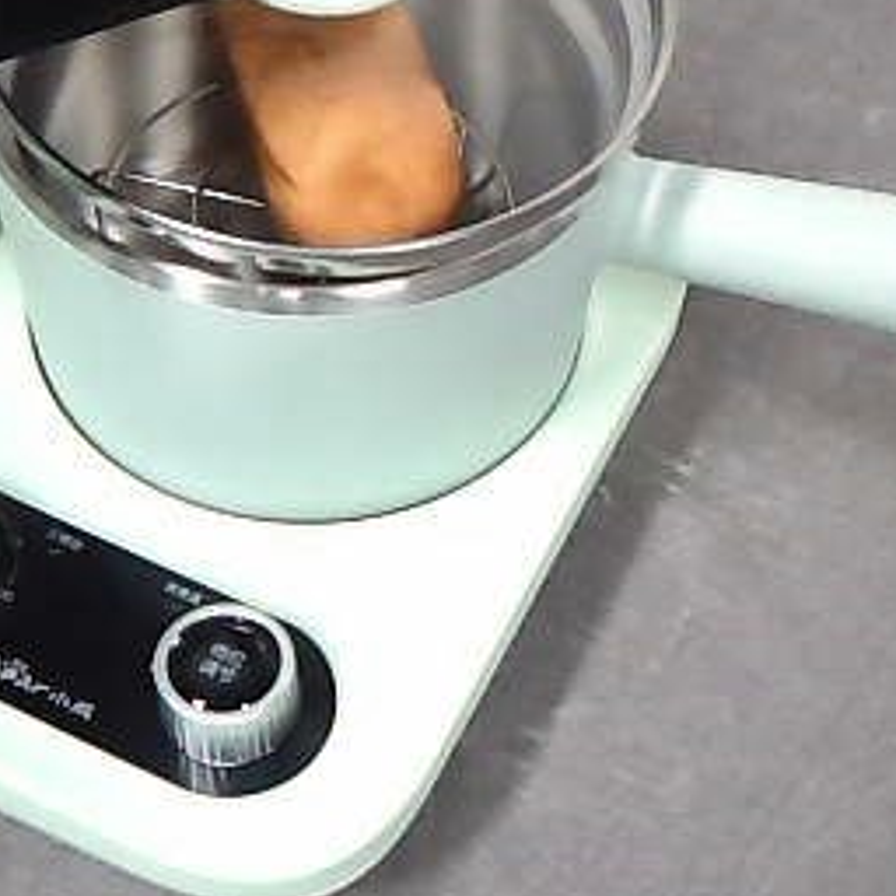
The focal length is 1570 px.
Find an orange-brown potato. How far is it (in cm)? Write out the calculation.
Location: (355, 124)
Opposite edges: (257, 137), (438, 84)
Apparent size = √((438 - 257)² + (137 - 84)²) = 189 px
Real size ≈ 4.5 cm
Distance from the camera = focal length × real size / apparent size = 1570 × 4.5 / 189 = 37.4 cm
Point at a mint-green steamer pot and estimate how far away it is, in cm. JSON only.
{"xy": [260, 376], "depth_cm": 35.3}
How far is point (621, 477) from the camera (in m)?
0.48
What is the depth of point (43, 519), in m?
0.40
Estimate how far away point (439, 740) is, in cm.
37.6
